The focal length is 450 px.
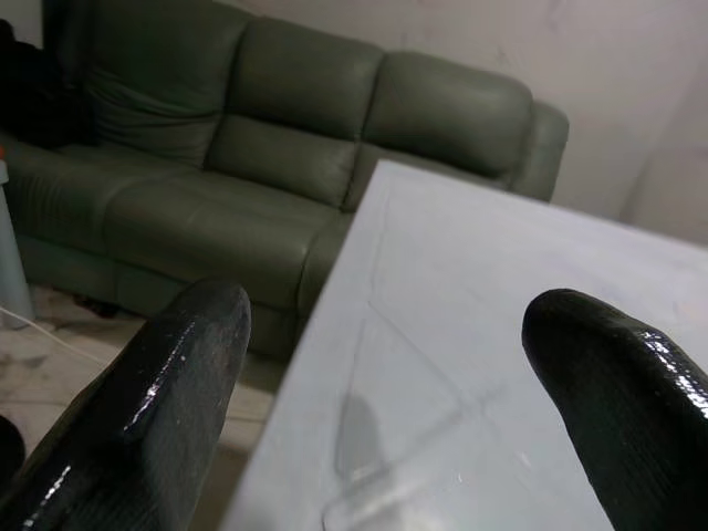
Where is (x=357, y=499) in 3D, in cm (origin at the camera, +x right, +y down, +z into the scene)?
(-0.1, 8.7, 16.6)

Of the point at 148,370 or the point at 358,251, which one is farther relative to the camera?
the point at 358,251

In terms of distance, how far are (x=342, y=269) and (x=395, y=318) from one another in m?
0.072

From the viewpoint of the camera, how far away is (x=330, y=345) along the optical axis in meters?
0.258

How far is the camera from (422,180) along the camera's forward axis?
732mm

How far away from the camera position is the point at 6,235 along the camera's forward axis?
1.039 m

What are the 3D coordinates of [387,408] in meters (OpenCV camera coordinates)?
(0.013, 0.070, 0.219)

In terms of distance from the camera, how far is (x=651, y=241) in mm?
778

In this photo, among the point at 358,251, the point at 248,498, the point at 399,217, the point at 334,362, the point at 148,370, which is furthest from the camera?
the point at 399,217

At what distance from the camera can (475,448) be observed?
0.686 ft

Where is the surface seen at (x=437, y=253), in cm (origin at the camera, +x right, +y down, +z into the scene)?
(7.7, -1.0, 44.9)

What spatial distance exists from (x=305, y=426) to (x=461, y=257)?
0.299 metres

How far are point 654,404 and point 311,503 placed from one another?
0.134m

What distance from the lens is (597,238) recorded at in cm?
71.5

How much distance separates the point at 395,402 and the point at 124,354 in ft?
0.574

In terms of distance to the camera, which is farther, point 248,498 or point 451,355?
point 451,355

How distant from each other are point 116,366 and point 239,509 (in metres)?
0.126

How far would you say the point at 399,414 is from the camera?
0.217m

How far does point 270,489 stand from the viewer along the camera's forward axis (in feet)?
0.557

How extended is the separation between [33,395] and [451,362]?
43.25 inches

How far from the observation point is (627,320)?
0.258ft

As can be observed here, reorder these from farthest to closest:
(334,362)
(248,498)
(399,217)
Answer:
(399,217)
(334,362)
(248,498)

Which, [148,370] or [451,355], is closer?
[148,370]
